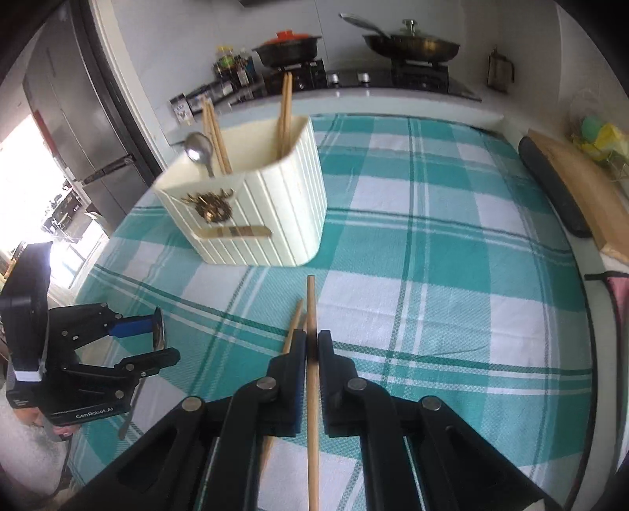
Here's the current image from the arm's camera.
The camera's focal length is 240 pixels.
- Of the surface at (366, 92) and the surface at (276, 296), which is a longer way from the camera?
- The surface at (366, 92).
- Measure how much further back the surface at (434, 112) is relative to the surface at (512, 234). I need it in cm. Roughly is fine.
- Roughly 18 cm.
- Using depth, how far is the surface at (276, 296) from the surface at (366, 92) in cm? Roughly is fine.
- Roughly 54 cm.
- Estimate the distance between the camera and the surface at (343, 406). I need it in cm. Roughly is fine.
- Roughly 7 cm.
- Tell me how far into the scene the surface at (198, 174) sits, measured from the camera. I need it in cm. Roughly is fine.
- Roughly 26 cm.
